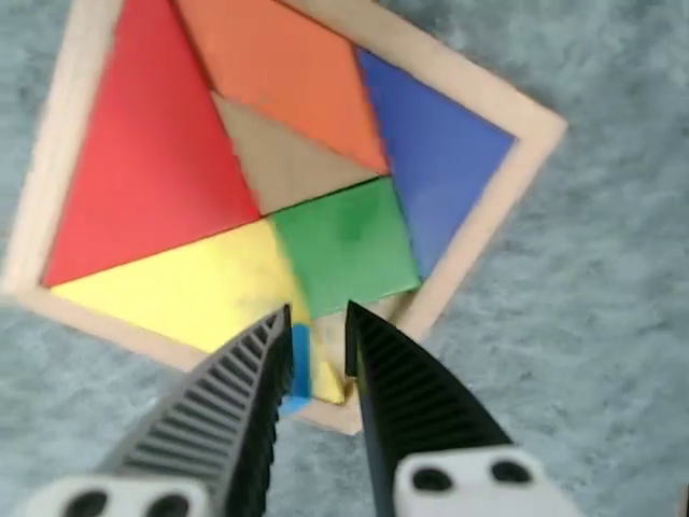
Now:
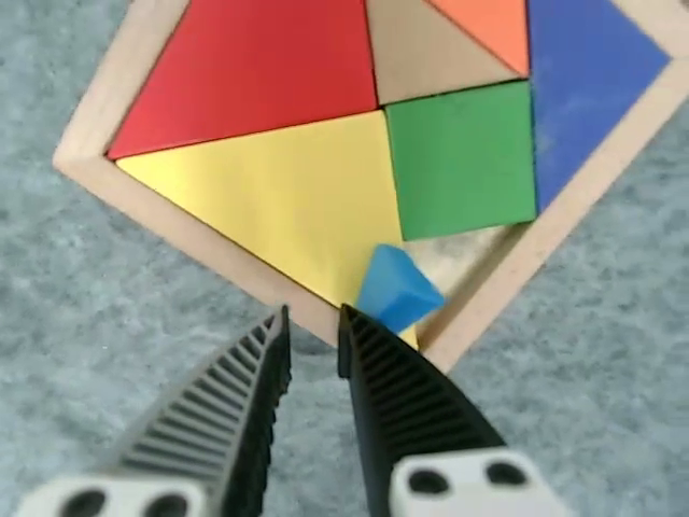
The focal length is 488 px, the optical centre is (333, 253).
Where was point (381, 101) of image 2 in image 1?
[263, 212]
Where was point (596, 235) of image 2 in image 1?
[485, 284]
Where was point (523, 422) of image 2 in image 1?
hidden
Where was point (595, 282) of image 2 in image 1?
[492, 323]
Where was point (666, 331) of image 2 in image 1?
[568, 353]
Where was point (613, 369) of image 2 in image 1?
[524, 389]
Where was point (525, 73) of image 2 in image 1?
[385, 171]
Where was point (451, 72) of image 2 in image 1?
[320, 179]
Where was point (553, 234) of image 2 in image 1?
[438, 295]
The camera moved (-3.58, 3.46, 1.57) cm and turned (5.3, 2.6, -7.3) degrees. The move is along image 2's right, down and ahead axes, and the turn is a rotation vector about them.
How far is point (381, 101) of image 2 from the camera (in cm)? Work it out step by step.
In image 1: (263, 212)
Lens distortion: small
Corrected for the turn = (263, 212) rotated by (-5.3, -2.6, 7.3) degrees = (244, 247)
Disparity in y = 247 − 101 = 146 px
Pixels from centre = 247 − 253 = -6 px
Depth = (focal length × move down − pixels from centre × move ahead) ÷ disparity = (488 × 3.46 − (-6) × 1.57) ÷ 146 = (1688.48 − (-9.42)) ÷ 146 = 1697.9 ÷ 146 = 11.6 cm
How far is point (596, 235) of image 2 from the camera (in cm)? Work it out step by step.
In image 1: (485, 284)
Lens distortion: small
Corrected for the turn = (485, 284) rotated by (-5.3, -2.6, 7.3) degrees = (455, 347)
Disparity in x = 455 − 596 = -141 px
Pixels from centre = 455 − 333 = 122 px
Depth = (focal length × move right − pixels from centre × move ahead) ÷ disparity = (488 × (-3.58) − 122 × 1.57) ÷ (-141) = (-1747.04 − 191.54) ÷ (-141) = -1938.58 ÷ (-141) = 13.7 cm
